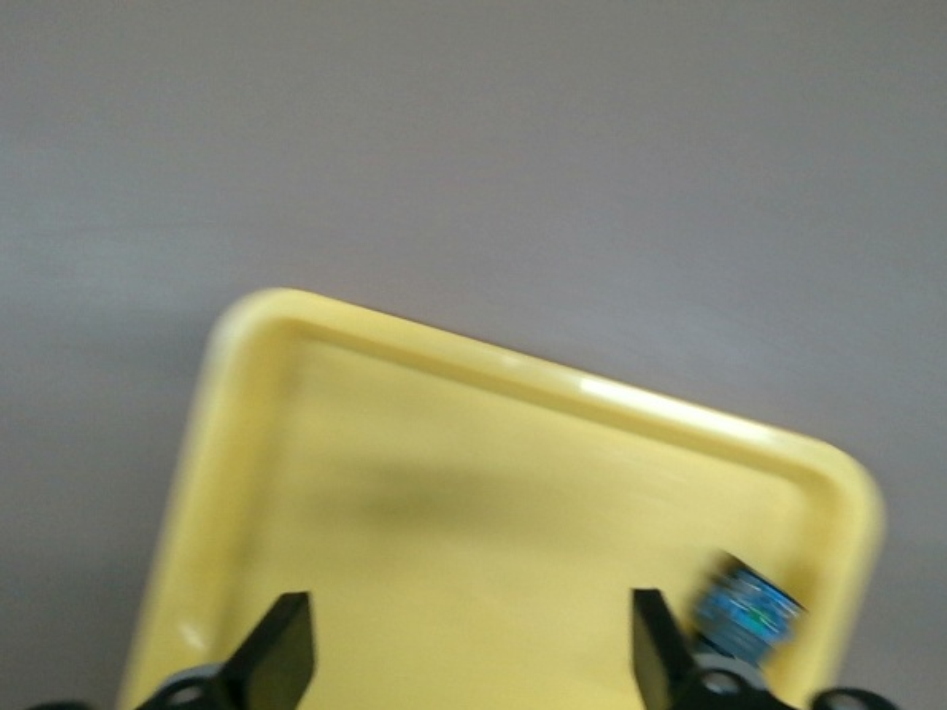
Tell me the sideways distance I'd have to cover to line up with the yellow tray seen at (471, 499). Report lengths in inches. Digits only. Positive means left. +0.4
How far ahead of your fingertips is the yellow tray, counting only the way the gripper faces in inches? Digits only. 6.4
